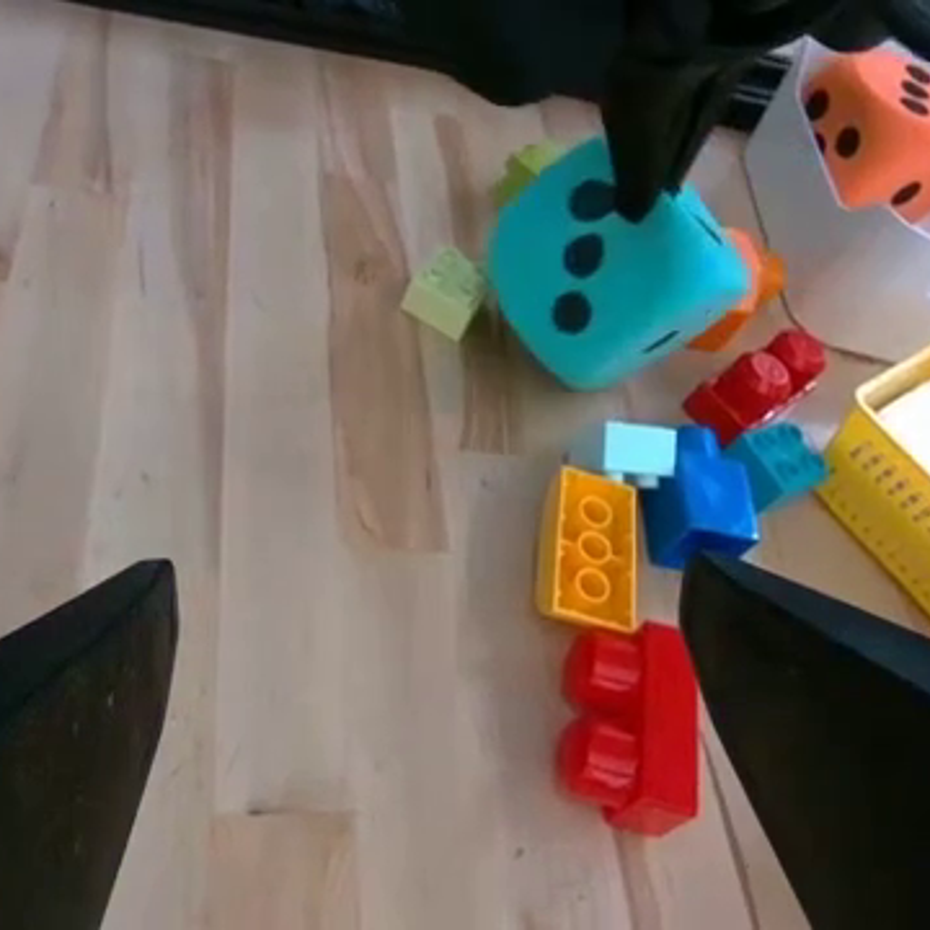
> If the right half of the photo were blacked out, could you still see the teal die at (613,285)?
No.
> To give the pale green brick at (445,293) more sideways clearance from the teal die at (613,285), which way should the pale green brick at (445,293) be slid in the image, right or left?
Left.
> If the arm picks up objects in order from the right of the image to the left, which does it grab first, the pale green brick at (445,293) or the blue brick at (698,505)?
The blue brick.
